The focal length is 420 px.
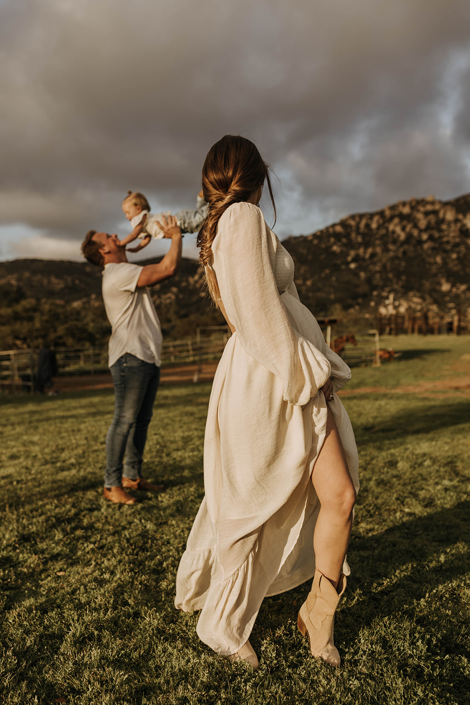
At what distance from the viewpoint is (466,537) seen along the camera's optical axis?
2740mm

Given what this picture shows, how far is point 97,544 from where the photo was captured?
2.77 m

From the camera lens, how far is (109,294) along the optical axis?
10.8 ft

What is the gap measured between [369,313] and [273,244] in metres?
63.2

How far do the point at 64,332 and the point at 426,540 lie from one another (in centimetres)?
2881

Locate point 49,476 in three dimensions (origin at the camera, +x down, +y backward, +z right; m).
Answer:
(1.30, -4.39, -1.94)

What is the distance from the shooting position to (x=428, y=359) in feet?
58.9

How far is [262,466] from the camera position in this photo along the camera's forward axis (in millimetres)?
1524

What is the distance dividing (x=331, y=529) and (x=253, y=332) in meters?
0.78

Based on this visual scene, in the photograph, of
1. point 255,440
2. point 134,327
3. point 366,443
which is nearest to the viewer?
point 255,440

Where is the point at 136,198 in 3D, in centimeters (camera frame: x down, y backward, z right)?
(-122, -332, -78)

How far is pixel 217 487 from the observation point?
1647mm

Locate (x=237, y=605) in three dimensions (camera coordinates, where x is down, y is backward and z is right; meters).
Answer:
(0.97, -1.61, 0.01)

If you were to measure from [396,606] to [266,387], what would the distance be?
4.50 ft

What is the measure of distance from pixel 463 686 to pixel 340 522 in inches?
29.1

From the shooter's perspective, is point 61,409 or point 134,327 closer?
point 134,327

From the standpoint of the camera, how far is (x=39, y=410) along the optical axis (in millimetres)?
10039

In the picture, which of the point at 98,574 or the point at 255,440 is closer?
the point at 255,440

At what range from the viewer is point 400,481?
3889 millimetres

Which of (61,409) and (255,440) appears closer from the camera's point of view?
(255,440)

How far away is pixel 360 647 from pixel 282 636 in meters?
0.32

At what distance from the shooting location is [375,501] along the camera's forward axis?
341 centimetres

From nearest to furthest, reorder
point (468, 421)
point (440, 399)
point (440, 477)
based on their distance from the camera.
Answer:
1. point (440, 477)
2. point (468, 421)
3. point (440, 399)
